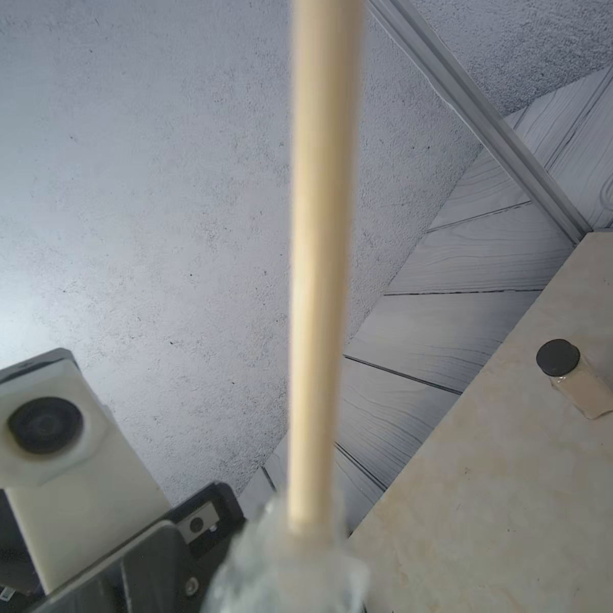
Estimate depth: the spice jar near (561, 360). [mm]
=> 401mm
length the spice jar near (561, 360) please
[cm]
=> 10.5cm
